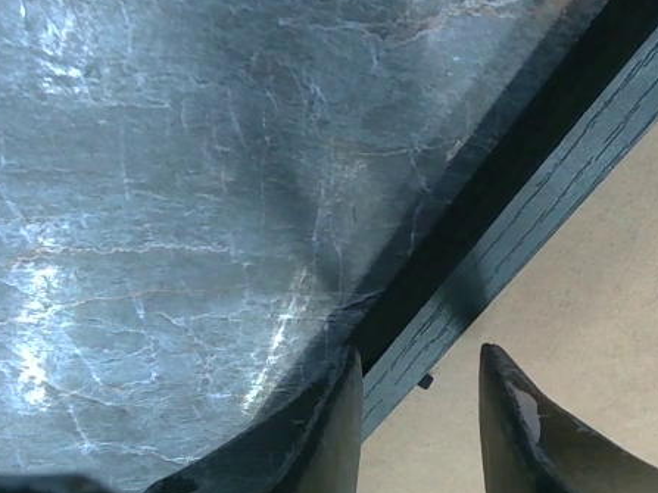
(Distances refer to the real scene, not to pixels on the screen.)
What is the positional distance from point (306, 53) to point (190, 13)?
1.9 cm

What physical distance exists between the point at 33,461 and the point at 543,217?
0.149 m

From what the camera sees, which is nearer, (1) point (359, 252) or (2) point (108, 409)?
(1) point (359, 252)

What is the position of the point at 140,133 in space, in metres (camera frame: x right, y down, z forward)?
(-0.033, -0.020, 0.120)

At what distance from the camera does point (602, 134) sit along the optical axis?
0.120 meters

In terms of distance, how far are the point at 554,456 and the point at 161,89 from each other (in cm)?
8.7

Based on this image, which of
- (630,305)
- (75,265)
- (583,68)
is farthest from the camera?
(630,305)

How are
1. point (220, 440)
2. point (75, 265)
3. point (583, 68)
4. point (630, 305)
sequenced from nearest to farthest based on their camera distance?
1. point (583, 68)
2. point (75, 265)
3. point (630, 305)
4. point (220, 440)

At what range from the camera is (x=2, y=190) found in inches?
4.93

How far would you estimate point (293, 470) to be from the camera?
7.8 cm

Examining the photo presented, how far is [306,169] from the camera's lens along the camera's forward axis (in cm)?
12.8

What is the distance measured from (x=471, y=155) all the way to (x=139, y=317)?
8.2 centimetres

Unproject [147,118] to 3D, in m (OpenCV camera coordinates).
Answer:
(-0.031, -0.022, 0.118)

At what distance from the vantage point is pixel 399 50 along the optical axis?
0.113 meters

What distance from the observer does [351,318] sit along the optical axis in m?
0.158

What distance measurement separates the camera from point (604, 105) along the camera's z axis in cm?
11.5

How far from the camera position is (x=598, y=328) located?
0.556ft

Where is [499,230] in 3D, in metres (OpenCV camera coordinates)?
(0.037, -0.004, 0.133)

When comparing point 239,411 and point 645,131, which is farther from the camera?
point 239,411

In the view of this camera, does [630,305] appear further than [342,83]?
Yes

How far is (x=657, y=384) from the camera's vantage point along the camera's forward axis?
190mm

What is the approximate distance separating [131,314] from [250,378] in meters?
0.037

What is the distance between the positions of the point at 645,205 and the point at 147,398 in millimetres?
132
